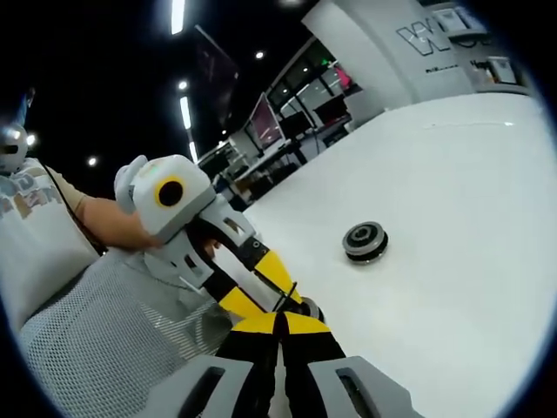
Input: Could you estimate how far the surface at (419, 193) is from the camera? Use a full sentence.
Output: From the viewpoint of this photo, the surface at (419, 193) is 17.7 centimetres away.
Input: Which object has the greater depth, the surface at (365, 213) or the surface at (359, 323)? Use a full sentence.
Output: Measured from the camera, the farther of the surface at (365, 213) and the surface at (359, 323) is the surface at (365, 213).
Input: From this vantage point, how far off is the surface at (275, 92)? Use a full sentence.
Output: Seen from the camera, the surface at (275, 92) lies at a depth of 352.2 centimetres.
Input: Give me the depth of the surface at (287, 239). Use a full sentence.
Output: In this image, the depth of the surface at (287, 239) is roughly 28.1 centimetres.
